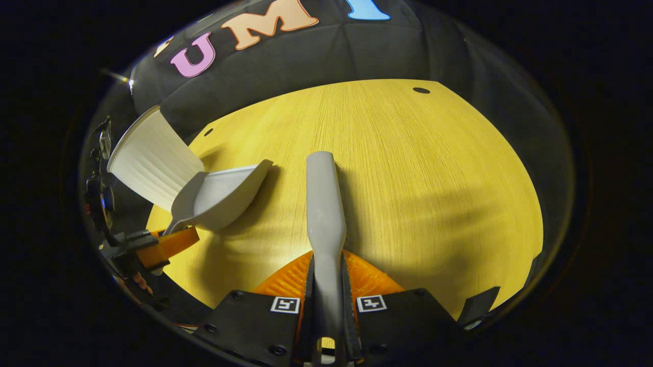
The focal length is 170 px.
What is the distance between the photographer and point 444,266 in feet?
0.408

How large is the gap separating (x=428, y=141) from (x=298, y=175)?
0.206 m

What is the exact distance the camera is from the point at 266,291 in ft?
0.275

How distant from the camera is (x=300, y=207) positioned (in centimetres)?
20.4

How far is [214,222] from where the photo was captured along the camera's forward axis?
17.0cm

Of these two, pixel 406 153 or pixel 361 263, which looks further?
pixel 406 153

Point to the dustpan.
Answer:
(220, 195)

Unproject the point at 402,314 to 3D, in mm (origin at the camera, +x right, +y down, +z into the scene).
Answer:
(38, 62, 54)

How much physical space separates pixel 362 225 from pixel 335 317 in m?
0.110

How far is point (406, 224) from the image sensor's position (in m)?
0.160

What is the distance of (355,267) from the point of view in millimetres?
113

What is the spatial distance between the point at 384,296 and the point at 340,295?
0.037 m

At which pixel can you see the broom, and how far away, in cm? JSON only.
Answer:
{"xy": [325, 204], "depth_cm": 13.7}

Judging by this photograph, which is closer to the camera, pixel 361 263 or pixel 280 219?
pixel 361 263

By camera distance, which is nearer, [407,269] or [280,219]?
[407,269]

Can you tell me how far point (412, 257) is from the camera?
0.462ft

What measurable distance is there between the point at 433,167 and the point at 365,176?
9.6 cm

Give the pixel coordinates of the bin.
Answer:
(153,158)

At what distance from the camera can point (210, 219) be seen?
0.537 ft

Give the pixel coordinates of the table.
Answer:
[419,179]

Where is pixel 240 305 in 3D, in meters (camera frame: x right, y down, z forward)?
(-0.042, 0.062, 0.061)
